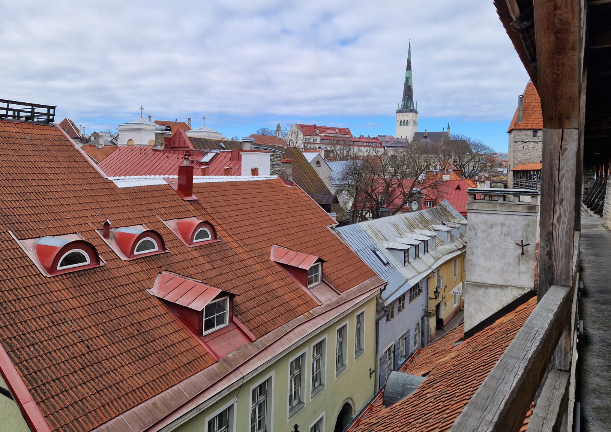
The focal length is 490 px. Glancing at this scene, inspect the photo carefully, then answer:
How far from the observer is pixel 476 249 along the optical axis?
379 inches

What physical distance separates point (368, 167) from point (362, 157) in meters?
8.15

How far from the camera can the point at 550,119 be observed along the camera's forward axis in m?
2.79

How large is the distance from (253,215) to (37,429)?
8.26 m

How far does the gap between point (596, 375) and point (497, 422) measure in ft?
11.5

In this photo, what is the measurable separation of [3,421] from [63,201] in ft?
12.2

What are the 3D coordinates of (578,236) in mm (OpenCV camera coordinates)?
(2895, 216, 5230)

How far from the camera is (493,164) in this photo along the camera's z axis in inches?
2257

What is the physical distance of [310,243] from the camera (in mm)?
13539

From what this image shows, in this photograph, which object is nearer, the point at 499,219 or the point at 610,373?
the point at 610,373

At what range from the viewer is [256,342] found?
27.8 ft

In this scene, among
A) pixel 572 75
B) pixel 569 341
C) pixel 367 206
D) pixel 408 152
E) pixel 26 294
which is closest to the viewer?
pixel 572 75

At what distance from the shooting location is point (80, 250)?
24.5 ft

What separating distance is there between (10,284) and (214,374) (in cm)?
305

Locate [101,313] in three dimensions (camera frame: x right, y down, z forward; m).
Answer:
(-2.93, 1.40, 7.02)

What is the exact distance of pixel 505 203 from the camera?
30.6 ft

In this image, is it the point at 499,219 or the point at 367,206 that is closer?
the point at 499,219

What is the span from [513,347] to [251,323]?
299 inches

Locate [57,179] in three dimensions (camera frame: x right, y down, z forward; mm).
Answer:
(-4529, -663, 8883)

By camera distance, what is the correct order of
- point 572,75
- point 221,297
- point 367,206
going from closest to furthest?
point 572,75, point 221,297, point 367,206

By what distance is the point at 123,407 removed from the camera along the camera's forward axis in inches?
234

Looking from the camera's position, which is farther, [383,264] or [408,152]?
[408,152]

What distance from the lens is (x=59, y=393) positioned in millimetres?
5620
